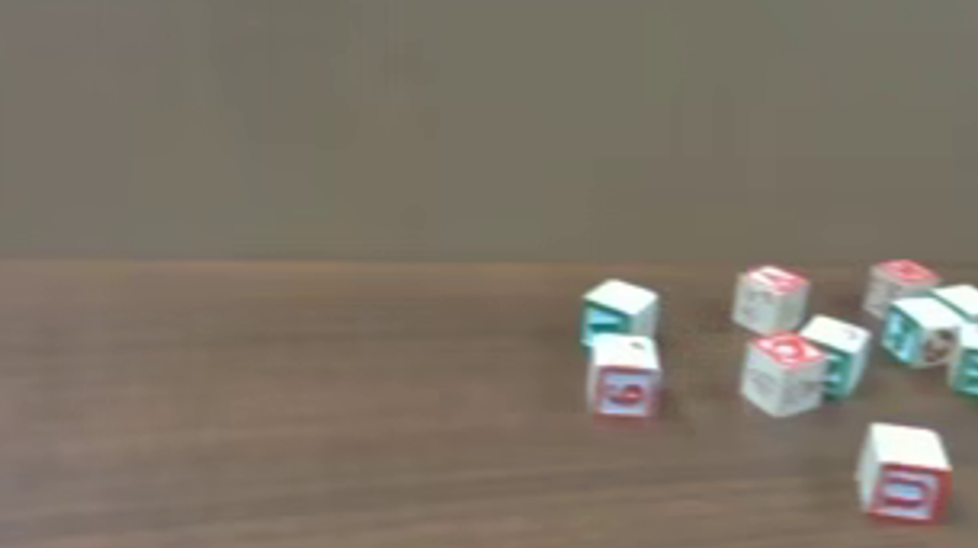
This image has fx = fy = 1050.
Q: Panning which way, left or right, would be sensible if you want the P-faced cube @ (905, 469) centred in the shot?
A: right
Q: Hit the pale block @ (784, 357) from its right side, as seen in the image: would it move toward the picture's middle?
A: yes
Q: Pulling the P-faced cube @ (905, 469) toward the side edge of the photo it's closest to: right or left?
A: right
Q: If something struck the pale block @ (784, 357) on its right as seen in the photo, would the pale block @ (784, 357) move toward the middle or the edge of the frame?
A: the middle
